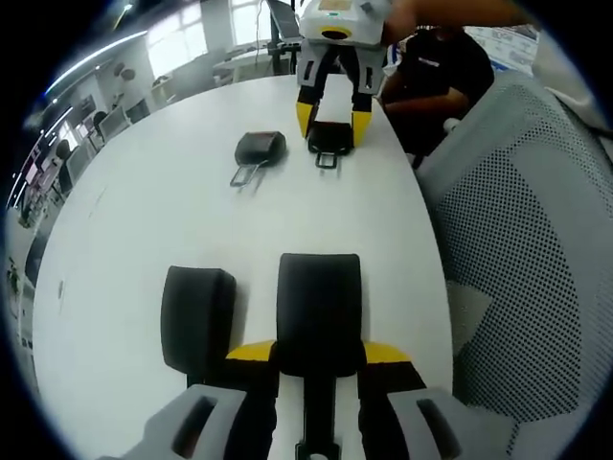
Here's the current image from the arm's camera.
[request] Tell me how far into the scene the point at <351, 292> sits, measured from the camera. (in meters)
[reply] 0.106m
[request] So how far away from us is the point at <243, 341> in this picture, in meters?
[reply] 0.123m
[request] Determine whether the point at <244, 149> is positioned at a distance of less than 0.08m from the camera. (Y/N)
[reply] N
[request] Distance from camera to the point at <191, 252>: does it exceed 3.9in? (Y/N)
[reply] Y
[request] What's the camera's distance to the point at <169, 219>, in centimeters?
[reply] 17.5cm
